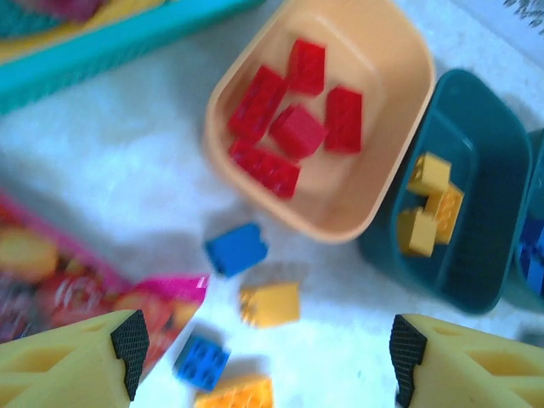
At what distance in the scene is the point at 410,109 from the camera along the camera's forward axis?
33.2 centimetres

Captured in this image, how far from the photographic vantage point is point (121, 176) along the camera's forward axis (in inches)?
10.42

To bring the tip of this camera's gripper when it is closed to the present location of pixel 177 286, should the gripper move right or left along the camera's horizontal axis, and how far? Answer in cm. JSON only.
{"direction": "left", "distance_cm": 6.4}

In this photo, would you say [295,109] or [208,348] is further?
[295,109]

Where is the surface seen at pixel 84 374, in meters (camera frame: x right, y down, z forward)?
(-0.036, 0.033, 0.065)

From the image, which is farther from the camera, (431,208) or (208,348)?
(431,208)

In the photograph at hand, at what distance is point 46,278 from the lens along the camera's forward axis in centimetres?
19.8

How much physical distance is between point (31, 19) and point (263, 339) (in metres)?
0.303

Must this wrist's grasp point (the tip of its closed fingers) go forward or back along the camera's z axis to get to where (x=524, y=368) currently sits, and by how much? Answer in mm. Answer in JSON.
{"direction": "back", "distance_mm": 27}

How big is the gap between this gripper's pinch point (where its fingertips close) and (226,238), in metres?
0.171

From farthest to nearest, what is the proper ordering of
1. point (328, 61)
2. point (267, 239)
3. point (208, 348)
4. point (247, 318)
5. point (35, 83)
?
point (328, 61) → point (267, 239) → point (247, 318) → point (208, 348) → point (35, 83)

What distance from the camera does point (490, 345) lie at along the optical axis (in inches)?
2.78

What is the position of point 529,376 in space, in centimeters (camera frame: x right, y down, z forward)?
(5.0, 3.2, 6.3)

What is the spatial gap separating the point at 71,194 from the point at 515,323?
1.784 feet

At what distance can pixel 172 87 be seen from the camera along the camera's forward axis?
290 mm

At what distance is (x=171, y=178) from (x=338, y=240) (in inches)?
5.76

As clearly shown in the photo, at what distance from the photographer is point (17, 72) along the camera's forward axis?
6.67 inches

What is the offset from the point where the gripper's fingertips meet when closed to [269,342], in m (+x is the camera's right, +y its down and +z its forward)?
(0.002, 0.088, 0.205)

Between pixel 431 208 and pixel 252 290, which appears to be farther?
pixel 431 208

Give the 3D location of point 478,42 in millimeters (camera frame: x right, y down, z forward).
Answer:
(309, -239, 482)

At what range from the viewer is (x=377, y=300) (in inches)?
13.93

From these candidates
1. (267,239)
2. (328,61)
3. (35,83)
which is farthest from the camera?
(328,61)

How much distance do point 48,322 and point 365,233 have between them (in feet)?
0.861

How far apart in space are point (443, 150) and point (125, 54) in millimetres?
371

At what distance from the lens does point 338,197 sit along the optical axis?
33.5cm

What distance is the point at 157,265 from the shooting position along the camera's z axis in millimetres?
268

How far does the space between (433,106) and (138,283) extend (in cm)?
30.8
